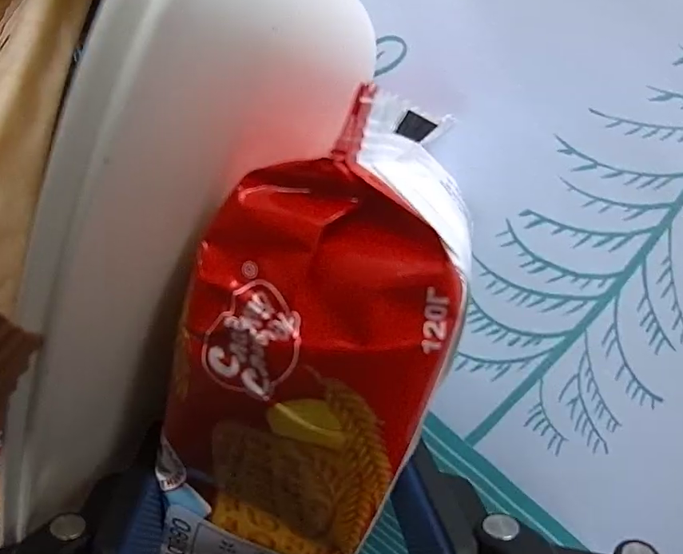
The spot at pixel x=446, y=6 — depth?
a) 6 cm b) 10 cm c) 4 cm
Answer: b) 10 cm
What depth does the camera see the spot at pixel x=240, y=462 at?
a) 7 cm b) 4 cm
Answer: a) 7 cm
Depth-wise, which is further back, the spot at pixel x=152, y=438 or the spot at pixel x=60, y=548?
a) the spot at pixel x=60, y=548 b) the spot at pixel x=152, y=438
Answer: b) the spot at pixel x=152, y=438
Could you check if the spot at pixel x=325, y=368 is closer to the camera than 5 cm?
a) No b) Yes
Answer: a) No
